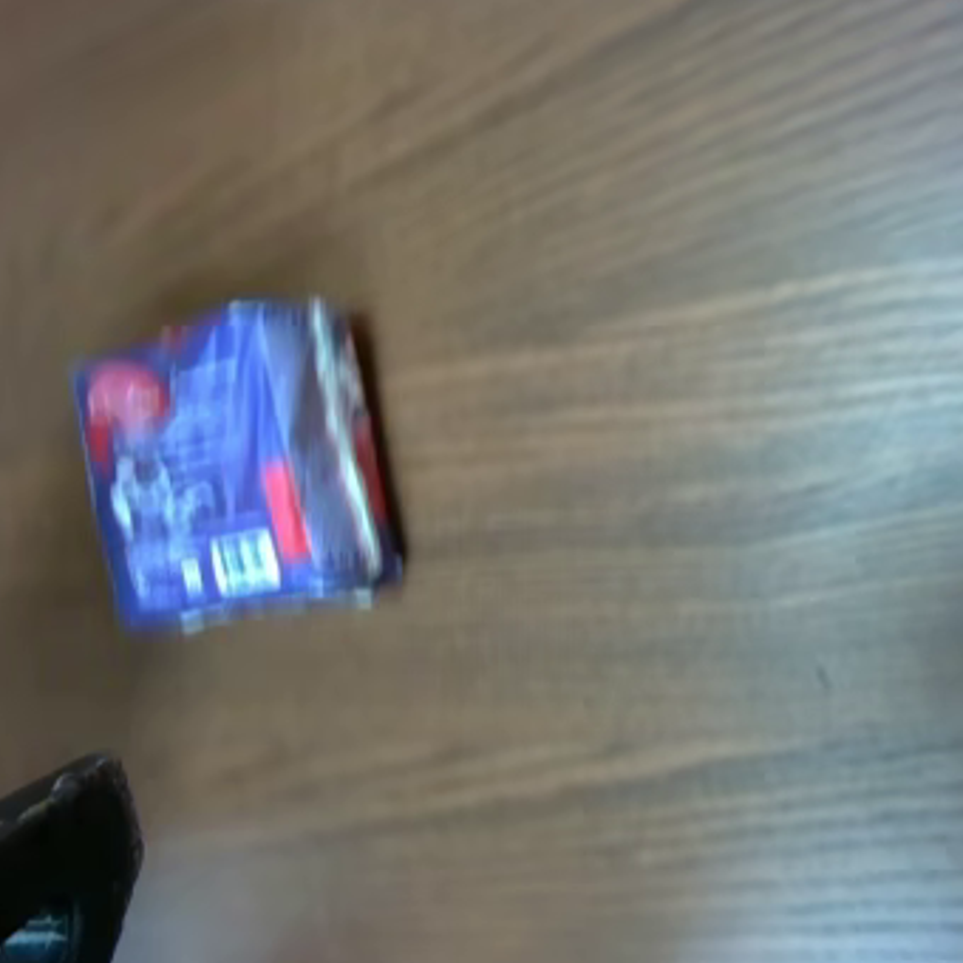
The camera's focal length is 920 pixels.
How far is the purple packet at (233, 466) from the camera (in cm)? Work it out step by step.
Physical size ≈ 11.8 cm
Edges: (204, 322), (262, 608)
Size in pixels = √((262 - 204)² + (608 - 322)²) = 292 px
Depth = focal length × physical size / size in pixels = 920 × 11.8 / 292 = 37.2 cm
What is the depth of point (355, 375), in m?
0.401
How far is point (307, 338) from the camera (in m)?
0.382
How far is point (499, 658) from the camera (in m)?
0.384
